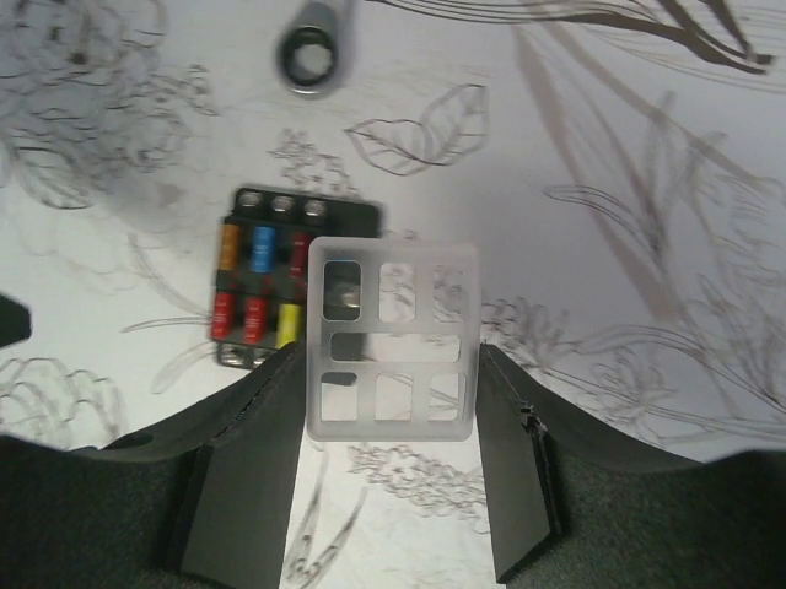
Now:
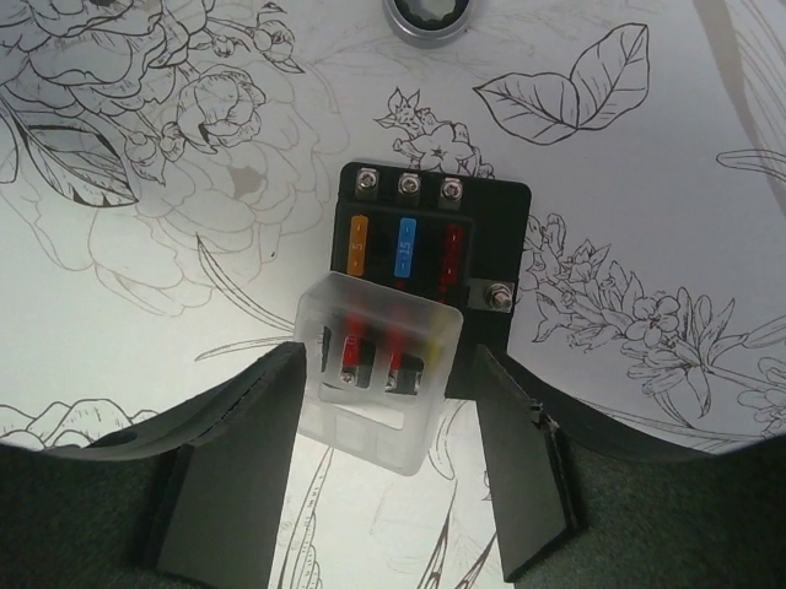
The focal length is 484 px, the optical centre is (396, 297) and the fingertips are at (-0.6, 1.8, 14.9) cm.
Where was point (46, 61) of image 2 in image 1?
[35, 102]
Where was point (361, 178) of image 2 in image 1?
[242, 199]
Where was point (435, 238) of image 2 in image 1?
[288, 244]
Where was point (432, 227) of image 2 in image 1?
[287, 236]
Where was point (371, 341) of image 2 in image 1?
[247, 324]
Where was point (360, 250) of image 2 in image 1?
[229, 251]
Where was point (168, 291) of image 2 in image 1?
[106, 276]
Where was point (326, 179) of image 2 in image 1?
[227, 196]
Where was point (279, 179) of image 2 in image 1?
[195, 194]
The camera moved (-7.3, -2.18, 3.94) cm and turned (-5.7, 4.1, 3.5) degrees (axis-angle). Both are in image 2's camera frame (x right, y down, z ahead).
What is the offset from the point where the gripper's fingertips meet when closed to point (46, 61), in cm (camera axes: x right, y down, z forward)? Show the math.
In image 1: (35, 102)
Lens distortion: small
With the camera's turn undone = (35, 102) rotated by (5.7, -4.1, -3.5) degrees = (-55, 56)
Disparity in x = -55 − 46 = -101 px
Pixels from centre = -55 − 396 = -451 px
Depth = (focal length × move right − pixels from centre × move ahead) / disparity = (484 × (-7.3) − (-451) × 3.94) / (-101) = (-3533.2 − (-1776.94)) / (-101) = -1756.26 / (-101) = 17.4 cm
Right of the camera ≈ -12.8 cm
Down from the camera ≈ -8.5 cm
From the fingertips = (right, down, depth) − fingertips = (-12.8, -8.5, 17.4) − (-0.6, 1.8, 14.9) = (-12.2, -10.3, 2.5) cm
Between the fingers? no
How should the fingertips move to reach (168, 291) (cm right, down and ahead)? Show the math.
In image 1: (106, 276)
Lens distortion: small
With the camera's turn undone = (106, 276) rotated by (5.7, -4.1, -3.5) degrees = (52, 245)
Disparity in x = 52 − 168 = -116 px
Pixels from centre = 52 − 396 = -344 px
Depth = (focal length × move right − pixels from centre × move ahead) / disparity = (484 × (-7.3) − (-344) × 3.94) / (-116) = (-3533.2 − (-1355.36)) / (-116) = -2177.84 / (-116) = 18.8 cm
Right of the camera = (x − centre x) × depth / focal length = (168 − 396) × 18.8 / 484 = -8.9 cm
Down from the camera = (y − centre y) × depth / focal length = (291 − 297) × 18.8 / 484 = -0.2 cm
From the fingertips = (right, down, depth) − fingertips = (-8.9, -0.2, 18.8) − (-0.6, 1.8, 14.9) = (-8.3, -2.0, 3.9) cm
Between the fingers? no
